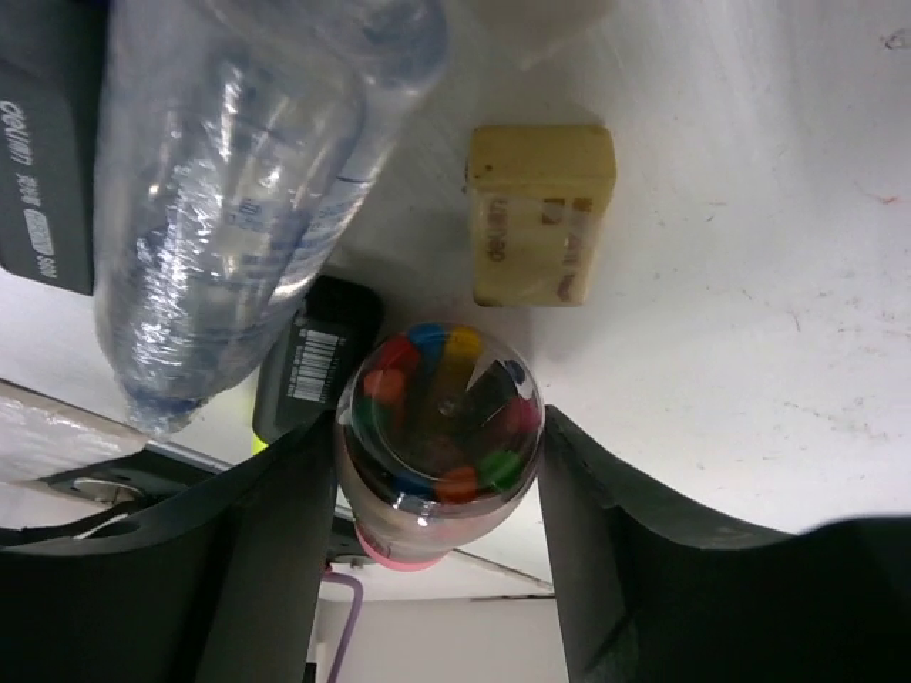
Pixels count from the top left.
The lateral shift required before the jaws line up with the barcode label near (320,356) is 26 millimetres left.
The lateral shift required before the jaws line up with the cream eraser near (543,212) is 18 millimetres right.
